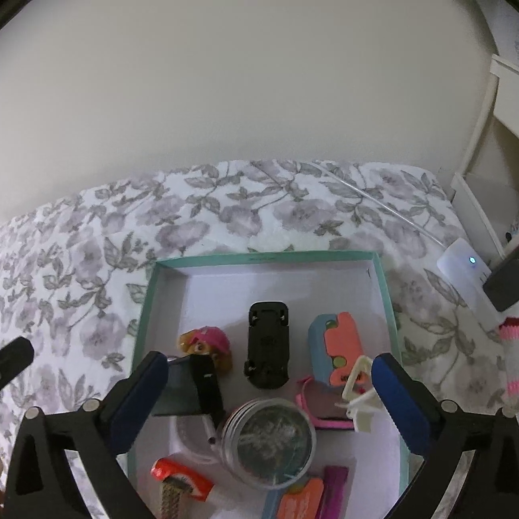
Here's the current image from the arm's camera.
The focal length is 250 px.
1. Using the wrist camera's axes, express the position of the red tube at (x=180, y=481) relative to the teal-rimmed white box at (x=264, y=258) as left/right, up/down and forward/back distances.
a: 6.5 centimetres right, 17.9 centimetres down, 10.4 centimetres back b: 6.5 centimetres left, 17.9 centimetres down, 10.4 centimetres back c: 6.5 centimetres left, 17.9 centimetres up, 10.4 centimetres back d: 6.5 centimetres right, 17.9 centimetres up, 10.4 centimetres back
b
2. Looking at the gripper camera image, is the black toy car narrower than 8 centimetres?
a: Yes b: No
a
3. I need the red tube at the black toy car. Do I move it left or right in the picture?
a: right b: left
a
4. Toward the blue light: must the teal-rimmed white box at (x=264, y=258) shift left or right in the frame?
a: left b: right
b
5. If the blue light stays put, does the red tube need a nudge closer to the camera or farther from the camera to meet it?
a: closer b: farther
b
